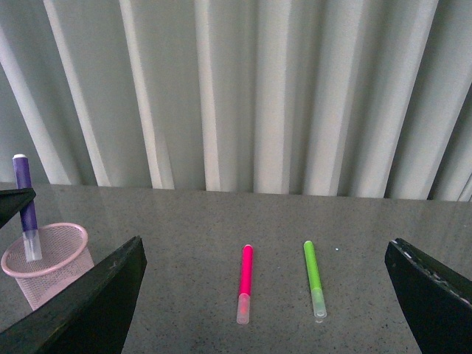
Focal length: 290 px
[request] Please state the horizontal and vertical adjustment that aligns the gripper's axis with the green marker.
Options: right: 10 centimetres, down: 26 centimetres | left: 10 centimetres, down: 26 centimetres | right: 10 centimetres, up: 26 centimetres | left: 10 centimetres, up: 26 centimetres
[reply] right: 10 centimetres, down: 26 centimetres
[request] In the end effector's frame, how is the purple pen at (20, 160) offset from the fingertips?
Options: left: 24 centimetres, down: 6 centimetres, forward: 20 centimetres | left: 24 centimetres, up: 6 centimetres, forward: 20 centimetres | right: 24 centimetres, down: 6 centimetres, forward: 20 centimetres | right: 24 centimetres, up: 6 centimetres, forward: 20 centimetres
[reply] left: 24 centimetres, down: 6 centimetres, forward: 20 centimetres
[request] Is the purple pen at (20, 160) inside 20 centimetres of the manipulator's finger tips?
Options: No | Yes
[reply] No
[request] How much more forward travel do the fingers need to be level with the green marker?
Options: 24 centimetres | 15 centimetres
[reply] 24 centimetres
